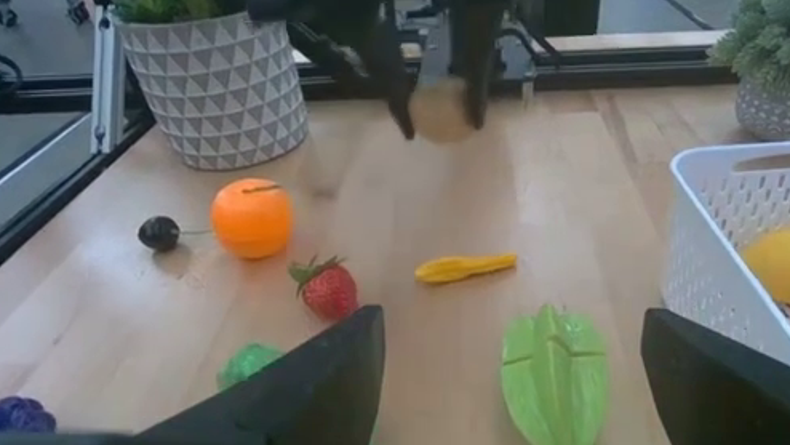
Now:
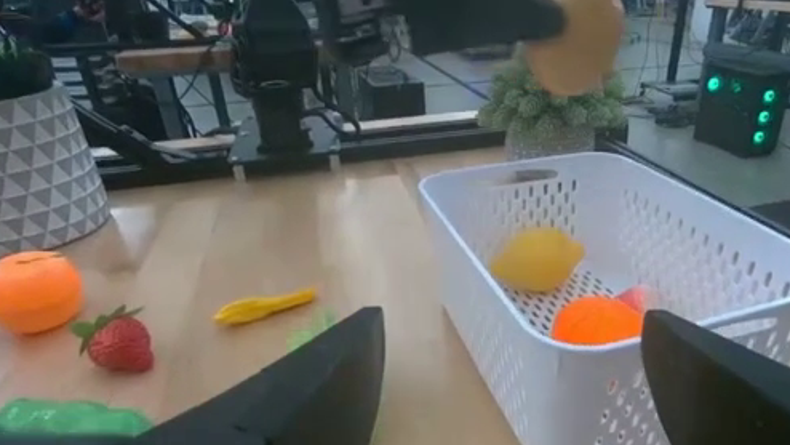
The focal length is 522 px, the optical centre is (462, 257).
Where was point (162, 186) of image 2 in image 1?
[352, 101]
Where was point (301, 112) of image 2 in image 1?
[497, 31]
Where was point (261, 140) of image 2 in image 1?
[452, 58]
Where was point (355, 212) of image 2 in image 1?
[551, 156]
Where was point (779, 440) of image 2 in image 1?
on the gripper
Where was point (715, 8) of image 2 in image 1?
out of view
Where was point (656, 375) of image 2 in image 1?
on the gripper
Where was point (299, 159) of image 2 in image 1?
[491, 84]
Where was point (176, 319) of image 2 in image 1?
[376, 264]
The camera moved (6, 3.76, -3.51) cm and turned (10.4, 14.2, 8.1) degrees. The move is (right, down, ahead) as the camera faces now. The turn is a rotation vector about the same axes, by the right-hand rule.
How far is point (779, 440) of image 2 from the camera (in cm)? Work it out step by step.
Match in image 1: it moves with the camera, so can't triangulate
Estimated depth ≈ 7.0 cm
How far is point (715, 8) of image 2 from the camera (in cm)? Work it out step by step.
Match in image 1: out of view, so can't triangulate
Estimated depth ≈ 363.5 cm
